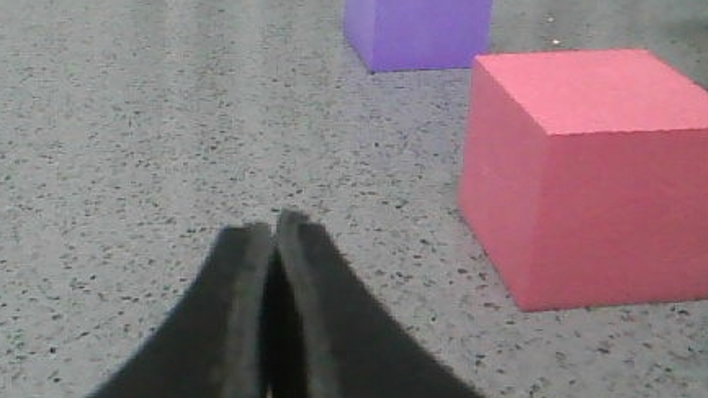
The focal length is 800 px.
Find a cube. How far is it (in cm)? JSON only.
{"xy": [604, 172], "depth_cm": 22.2}
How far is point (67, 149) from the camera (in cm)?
33.0
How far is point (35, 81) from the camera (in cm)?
39.6
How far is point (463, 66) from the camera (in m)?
0.412
